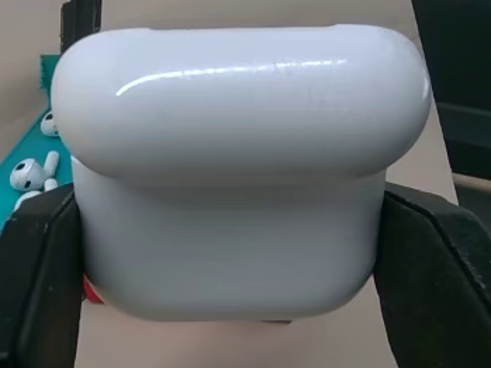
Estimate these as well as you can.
The real-world width of the white case at (245,170) is close to 4.5 cm.
From the lens, the white case at (245,170) is about 7.2 cm away.
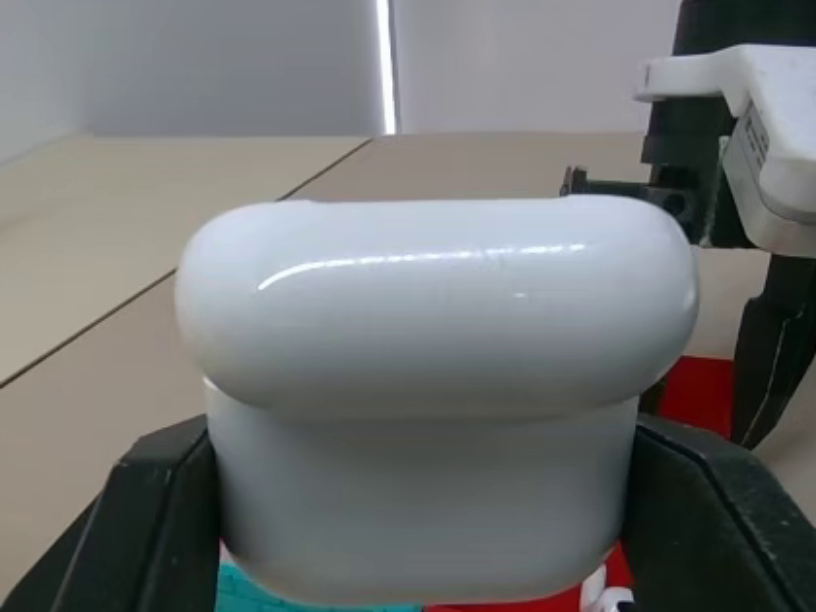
The real-world width of the closed white case at (438,399) is close to 4.6 cm.
From the lens, the closed white case at (438,399) is about 7.6 cm away.
